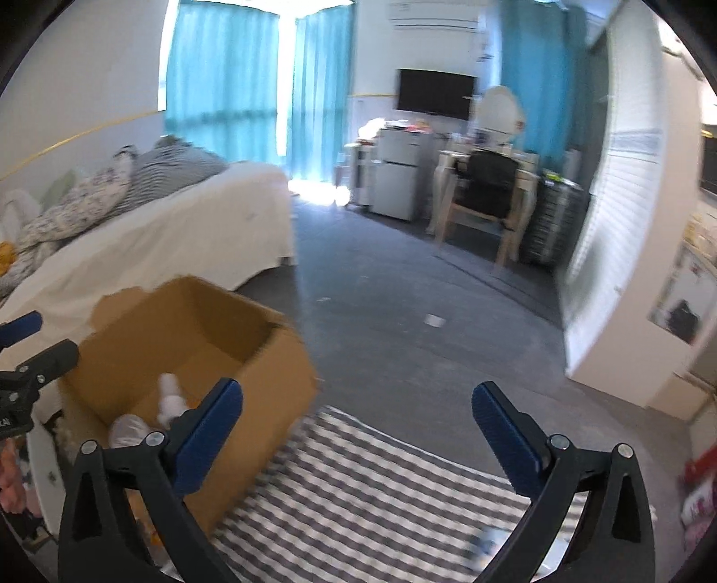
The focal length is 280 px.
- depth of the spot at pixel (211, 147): 7 ft
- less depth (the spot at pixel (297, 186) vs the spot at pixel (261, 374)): the spot at pixel (261, 374)
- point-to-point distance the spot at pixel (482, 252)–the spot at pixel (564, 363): 4 ft
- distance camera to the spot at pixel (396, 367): 3 ft
